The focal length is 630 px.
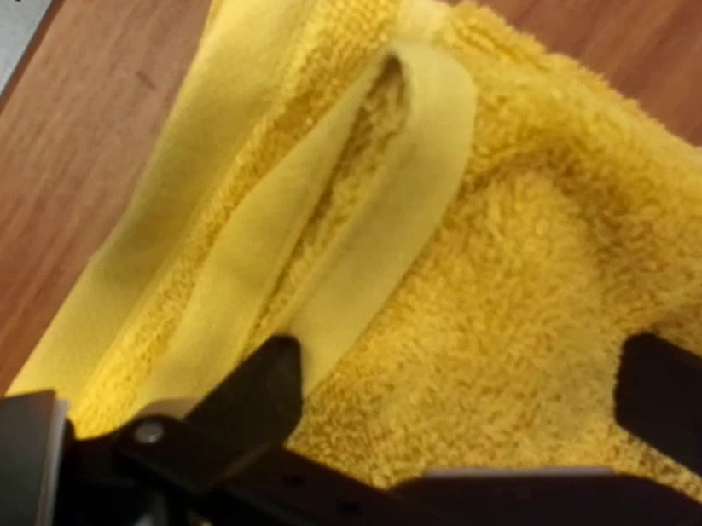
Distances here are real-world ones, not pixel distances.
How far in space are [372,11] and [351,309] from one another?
0.208 feet

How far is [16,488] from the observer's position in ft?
0.282

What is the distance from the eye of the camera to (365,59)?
0.431ft

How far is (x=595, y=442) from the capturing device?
0.147 meters

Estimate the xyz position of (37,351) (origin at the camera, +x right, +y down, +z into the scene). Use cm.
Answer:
(-7.6, 2.1, 15.1)

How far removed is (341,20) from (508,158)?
45mm

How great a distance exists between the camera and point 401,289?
0.142 meters

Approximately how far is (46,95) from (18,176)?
0.067 feet

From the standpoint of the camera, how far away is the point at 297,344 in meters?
0.141

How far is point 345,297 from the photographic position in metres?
0.139

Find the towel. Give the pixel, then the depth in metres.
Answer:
(518, 251), 0.136 metres

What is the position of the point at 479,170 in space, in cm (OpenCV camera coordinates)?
(2.8, -2.0, 13.5)

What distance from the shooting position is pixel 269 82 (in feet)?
0.436

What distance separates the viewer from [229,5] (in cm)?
13.5

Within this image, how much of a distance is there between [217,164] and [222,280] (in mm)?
26
